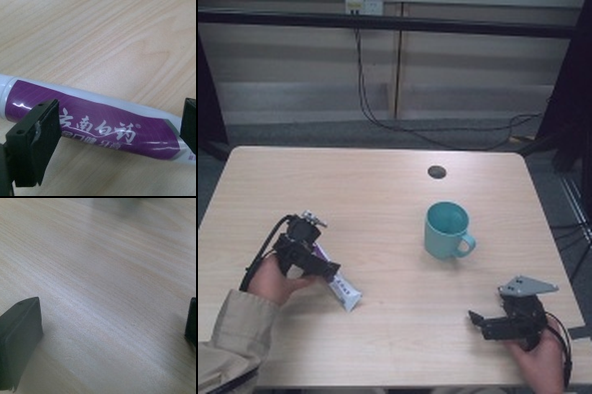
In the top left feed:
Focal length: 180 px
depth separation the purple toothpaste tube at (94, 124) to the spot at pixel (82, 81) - 0.051 meters
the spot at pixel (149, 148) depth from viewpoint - 0.093 meters
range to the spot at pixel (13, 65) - 0.142 meters
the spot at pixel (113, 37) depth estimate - 0.153 meters
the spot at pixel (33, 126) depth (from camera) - 0.068 meters
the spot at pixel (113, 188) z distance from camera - 0.126 meters
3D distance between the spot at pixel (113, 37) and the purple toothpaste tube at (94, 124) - 0.092 meters
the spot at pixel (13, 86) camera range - 0.110 meters
